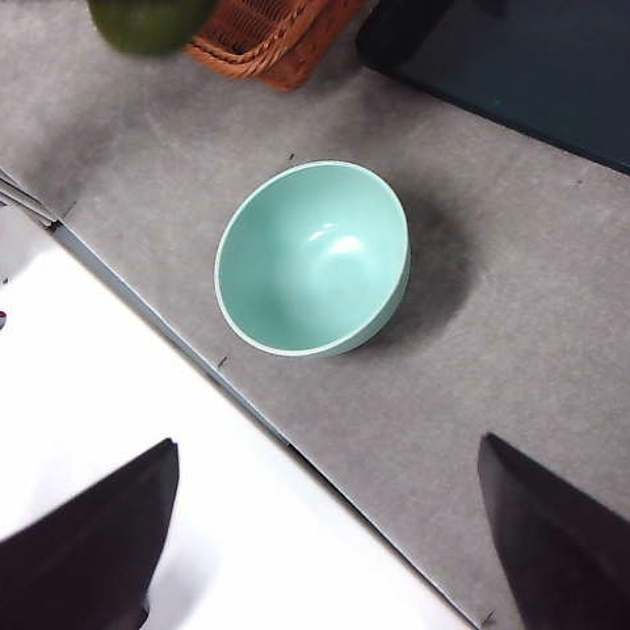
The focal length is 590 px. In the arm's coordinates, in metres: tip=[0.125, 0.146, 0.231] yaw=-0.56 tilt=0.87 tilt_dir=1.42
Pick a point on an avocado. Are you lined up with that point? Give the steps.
Avocado: at (147, 22)
Where the gripper would land, going straight down: (504, 523)
Gap right in the picture ≈ -0.083 m
Gap up in the picture ≈ 0.170 m
Picture right, in the arm's axes = (cos(yaw), sin(yaw)) = (cos(-0.56), sin(-0.56)) = (0.847, -0.531)
Picture up, in the arm's axes = (-sin(yaw), cos(yaw)) = (0.531, 0.847)
Move = gap right × picture right + gap up × picture up = -0.083 × (0.847, -0.531) + 0.170 × (0.531, 0.847) = (0.020, 0.188) m
Target = tip + move = (0.125, 0.146) + (0.020, 0.188) = (0.145, 0.334) m
Distance to move = √(0.020² + 0.188²) = 0.189 m
Lined up (within 0.02 m)? 0.189 ≥ 0.02, so no
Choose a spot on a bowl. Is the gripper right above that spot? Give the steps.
Bowl: at (311, 256)
Where the gripper would land, going straight down: (504, 523)
Gap right in the picture ≈ -0.103 m
Gap up in the picture ≈ 0.167 m
Picture right, in the arm's axes = (cos(yaw), sin(yaw)) = (cos(-0.56), sin(-0.56)) = (0.847, -0.531)
Picture up, in the arm's axes = (-sin(yaw), cos(yaw)) = (0.531, 0.847)
Move = gap right × picture right + gap up × picture up = -0.103 × (0.847, -0.531) + 0.167 × (0.531, 0.847) = (0.001, 0.196) m
Target = tip + move = (0.125, 0.146) + (0.001, 0.196) = (0.126, 0.342) m
Distance to move = √(0.001² + 0.196²) = 0.196 m
Lined up (within 0.02 m)? 0.196 ≥ 0.02, so no
